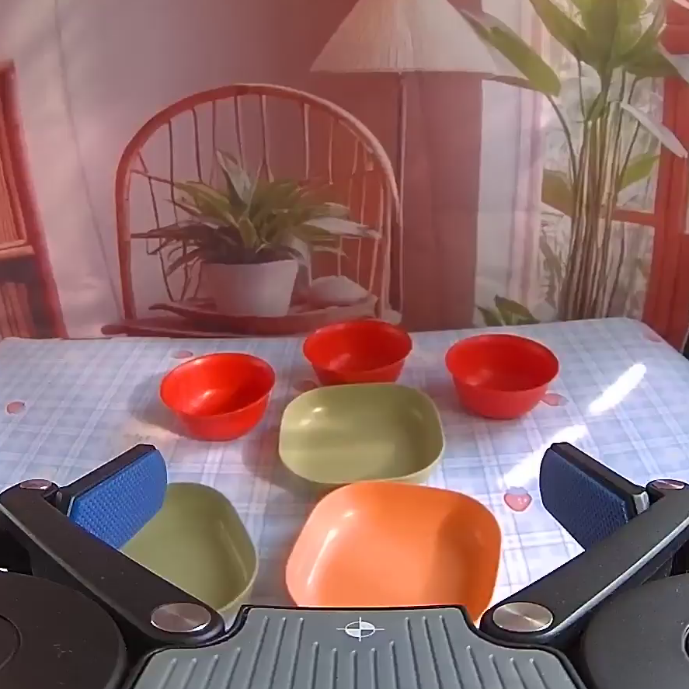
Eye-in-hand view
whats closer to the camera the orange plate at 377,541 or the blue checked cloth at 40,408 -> orange plate
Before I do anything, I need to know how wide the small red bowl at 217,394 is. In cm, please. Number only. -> 11.8
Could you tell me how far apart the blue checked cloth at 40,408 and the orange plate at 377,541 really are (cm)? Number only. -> 45.5
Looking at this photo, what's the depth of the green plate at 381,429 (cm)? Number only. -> 58.6
